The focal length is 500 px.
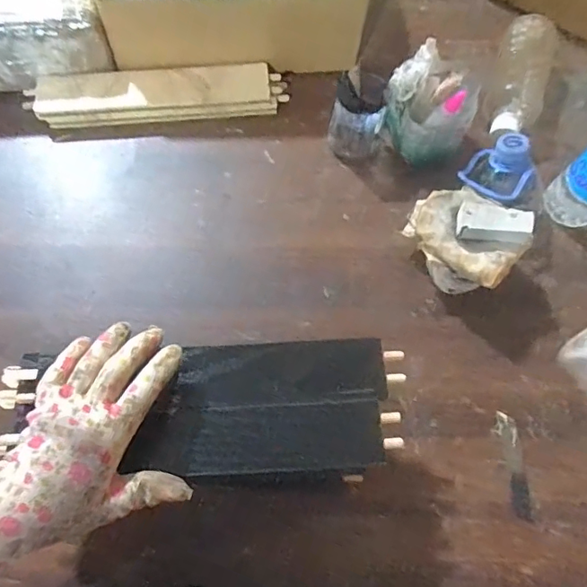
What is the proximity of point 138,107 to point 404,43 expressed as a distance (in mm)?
366

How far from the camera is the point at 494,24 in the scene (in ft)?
2.440

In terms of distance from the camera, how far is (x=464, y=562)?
473 mm

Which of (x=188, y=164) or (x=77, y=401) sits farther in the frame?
(x=188, y=164)

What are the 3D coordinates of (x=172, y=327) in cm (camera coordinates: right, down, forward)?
(-13.6, 3.8, 55.0)

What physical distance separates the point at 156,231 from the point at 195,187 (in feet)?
0.242

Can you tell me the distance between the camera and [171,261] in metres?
0.577

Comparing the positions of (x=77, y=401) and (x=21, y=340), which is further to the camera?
(x=21, y=340)

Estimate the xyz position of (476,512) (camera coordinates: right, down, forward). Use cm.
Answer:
(17.6, 21.4, 49.0)

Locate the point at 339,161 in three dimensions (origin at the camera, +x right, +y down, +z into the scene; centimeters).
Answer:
(5.5, -16.3, 63.5)

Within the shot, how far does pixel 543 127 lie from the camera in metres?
0.691

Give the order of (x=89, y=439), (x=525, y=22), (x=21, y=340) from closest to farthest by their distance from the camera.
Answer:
(x=89, y=439)
(x=21, y=340)
(x=525, y=22)

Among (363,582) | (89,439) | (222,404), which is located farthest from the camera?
(363,582)

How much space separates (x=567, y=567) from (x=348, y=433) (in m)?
0.271

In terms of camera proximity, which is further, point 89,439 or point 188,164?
point 188,164

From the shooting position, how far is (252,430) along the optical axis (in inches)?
15.34

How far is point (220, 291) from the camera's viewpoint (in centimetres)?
56.7

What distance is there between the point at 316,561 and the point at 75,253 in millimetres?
419

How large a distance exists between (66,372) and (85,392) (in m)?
0.026

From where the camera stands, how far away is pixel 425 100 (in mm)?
567

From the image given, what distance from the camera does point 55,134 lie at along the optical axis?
2.024 ft

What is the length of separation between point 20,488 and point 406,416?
36.0 cm

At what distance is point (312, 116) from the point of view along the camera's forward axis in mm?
648
